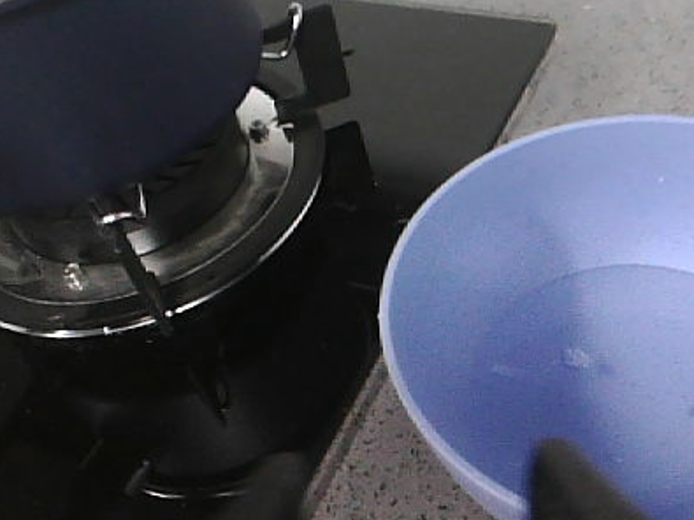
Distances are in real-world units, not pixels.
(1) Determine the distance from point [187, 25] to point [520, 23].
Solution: My estimate is 21.3 cm.
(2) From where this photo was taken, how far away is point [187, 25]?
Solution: Roughly 29.5 cm.
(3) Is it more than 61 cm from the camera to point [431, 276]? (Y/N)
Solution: N.
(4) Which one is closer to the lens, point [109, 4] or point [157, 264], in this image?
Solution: Point [109, 4], it seems.
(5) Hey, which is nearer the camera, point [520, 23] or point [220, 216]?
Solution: Point [220, 216] is nearer.
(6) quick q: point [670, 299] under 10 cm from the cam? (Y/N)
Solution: N.
